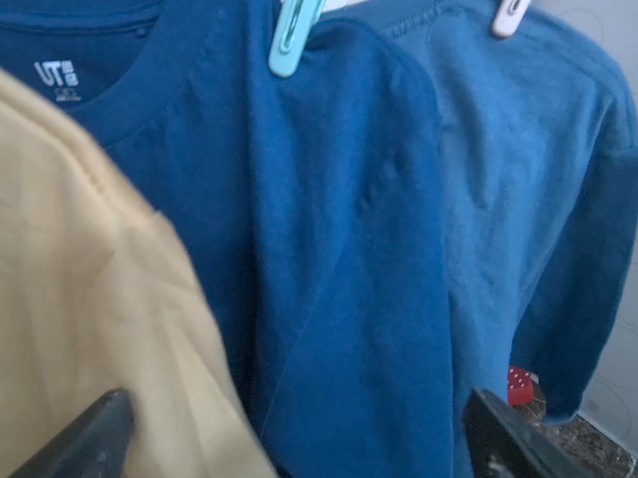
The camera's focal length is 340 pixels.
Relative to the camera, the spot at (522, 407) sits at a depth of 63 centimetres.
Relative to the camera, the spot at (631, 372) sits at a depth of 61 centimetres.
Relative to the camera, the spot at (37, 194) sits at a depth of 8 centimetres.
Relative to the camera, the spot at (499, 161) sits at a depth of 21 centimetres.
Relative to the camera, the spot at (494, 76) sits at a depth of 20 centimetres.
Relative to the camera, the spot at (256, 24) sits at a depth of 14 centimetres.
